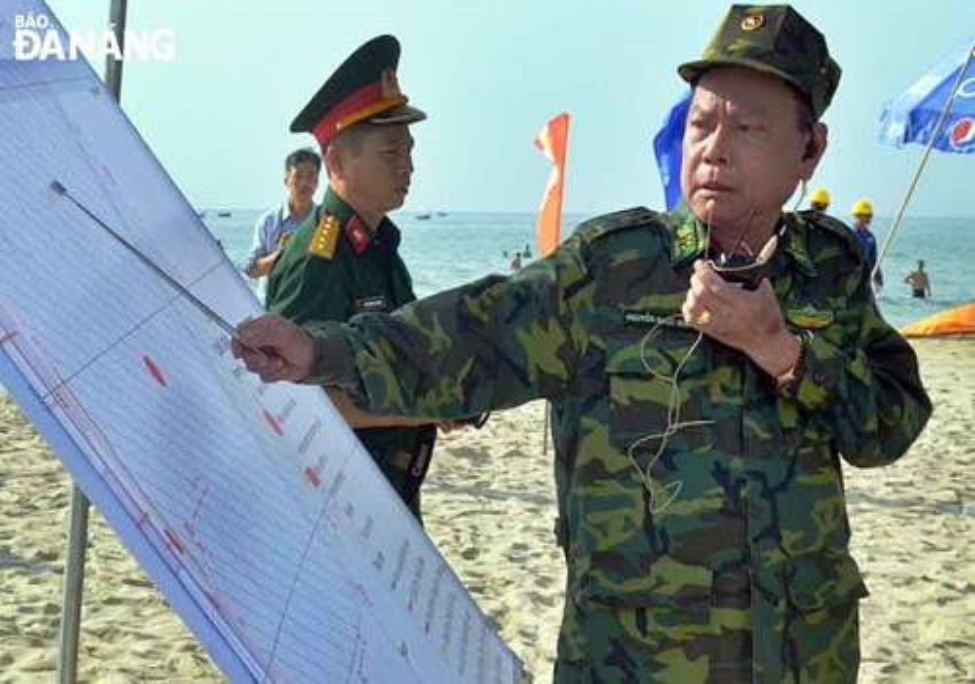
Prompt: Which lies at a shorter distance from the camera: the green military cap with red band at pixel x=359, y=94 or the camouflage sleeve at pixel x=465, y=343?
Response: camouflage sleeve

